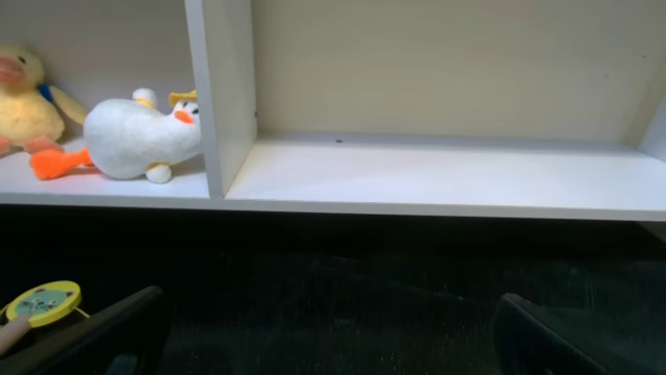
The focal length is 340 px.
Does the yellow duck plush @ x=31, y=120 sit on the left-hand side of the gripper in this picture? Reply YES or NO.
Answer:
YES
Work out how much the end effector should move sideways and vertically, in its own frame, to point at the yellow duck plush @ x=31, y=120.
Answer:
34.1 centimeters to the left; 3.6 centimeters down
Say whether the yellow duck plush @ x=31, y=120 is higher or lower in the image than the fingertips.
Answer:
higher
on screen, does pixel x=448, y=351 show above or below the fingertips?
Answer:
below
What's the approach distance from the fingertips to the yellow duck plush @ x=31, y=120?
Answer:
about 29.1 centimeters
